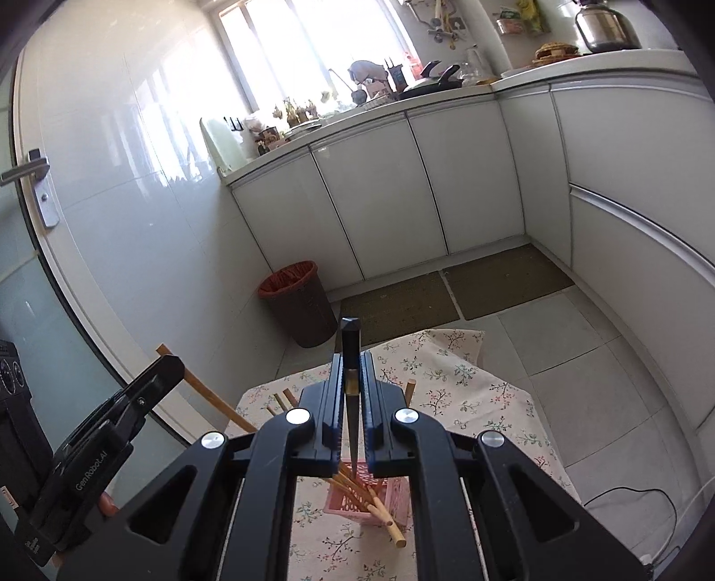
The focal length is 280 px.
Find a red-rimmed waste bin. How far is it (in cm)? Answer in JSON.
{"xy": [294, 293], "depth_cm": 98.5}
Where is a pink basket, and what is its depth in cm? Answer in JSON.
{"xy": [393, 491], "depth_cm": 24.3}
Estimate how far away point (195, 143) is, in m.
0.852
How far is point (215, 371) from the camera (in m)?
0.737
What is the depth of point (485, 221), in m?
1.072
